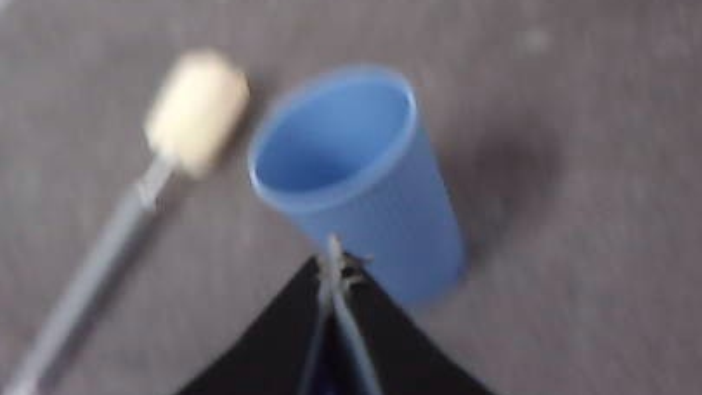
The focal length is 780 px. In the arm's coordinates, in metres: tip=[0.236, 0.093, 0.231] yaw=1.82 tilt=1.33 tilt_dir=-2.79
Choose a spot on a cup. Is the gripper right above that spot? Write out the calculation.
Cup: at (344, 163)
Where the gripper would land: below the picture
Gap right in the picture ≈ -0.057 m
Gap up in the picture ≈ 0.224 m
Picture right, in the arm's axes = (cos(yaw), sin(yaw)) = (cos(1.82), sin(1.82)) = (-0.247, 0.969)
Picture up, in the arm's axes = (-sin(yaw), cos(yaw)) = (-0.969, -0.247)
Move = gap right × picture right + gap up × picture up = -0.057 × (-0.247, 0.969) + 0.224 × (-0.969, -0.247) = (-0.203, -0.111) m
New position = tip + move = (0.236, 0.093) + (-0.203, -0.111) = (0.033, -0.018) m
Length of the move = √((-0.203)² + (-0.111)²) = 0.231 m
Lined up (within 0.02 m)? 0.231 ≥ 0.02, so no
